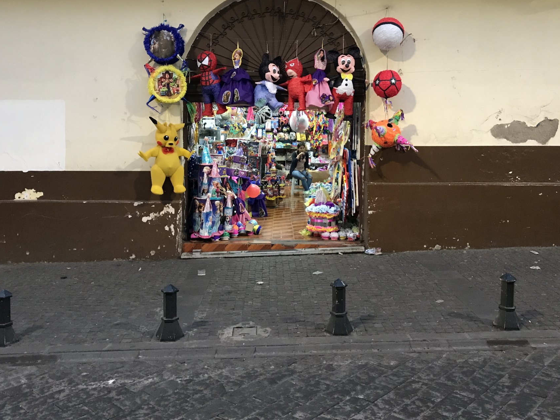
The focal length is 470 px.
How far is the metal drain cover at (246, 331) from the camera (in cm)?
527.7
